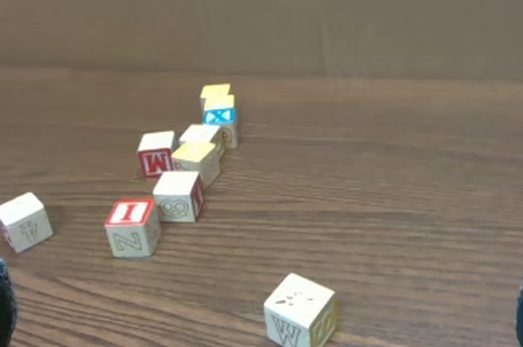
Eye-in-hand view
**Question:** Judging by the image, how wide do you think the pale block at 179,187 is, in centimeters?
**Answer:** The pale block at 179,187 is approximately 3.9 centimetres in width.

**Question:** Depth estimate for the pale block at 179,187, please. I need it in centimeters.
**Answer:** In this image, the depth of the pale block at 179,187 is roughly 40.7 centimetres.

